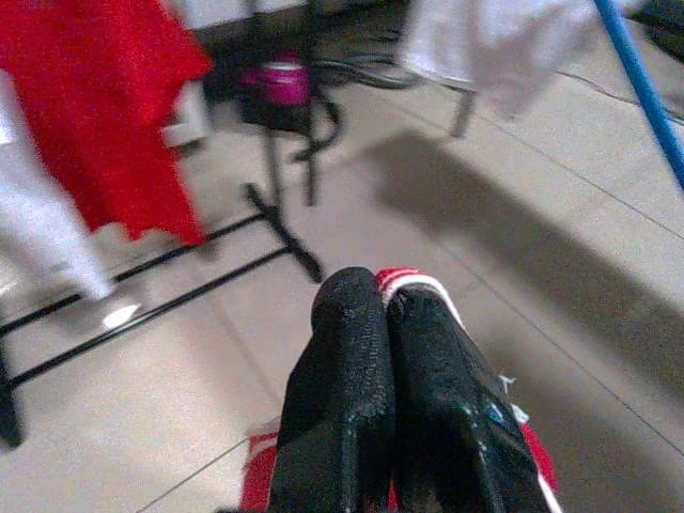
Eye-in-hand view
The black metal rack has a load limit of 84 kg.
Prompt: I'd like the distance from the camera to point (65, 323). Tell me briefly.
Response: Somewhere near 83.0 centimetres.

Prompt: Which is at a greater distance from the camera, point (186, 438) or point (492, 292)? Tell me briefly.
Response: Point (492, 292) is deeper.

Prompt: the depth at the spot at (402, 281)? Tell me briefly.
Response: 8.3 centimetres from the camera.

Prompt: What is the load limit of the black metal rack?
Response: 84 kg

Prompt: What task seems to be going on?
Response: The gripper seems to be handling a red and white item, perhaps a piece of clothing, near a clothes rack.

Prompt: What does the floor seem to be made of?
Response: The floor seems to be made of smooth, light-coloured tiles.

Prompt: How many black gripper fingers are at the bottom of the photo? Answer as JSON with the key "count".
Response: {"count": 2}

Prompt: Let me know the depth of point (238, 384). Tell me briefly.
Response: The camera is 78.2 centimetres from point (238, 384).

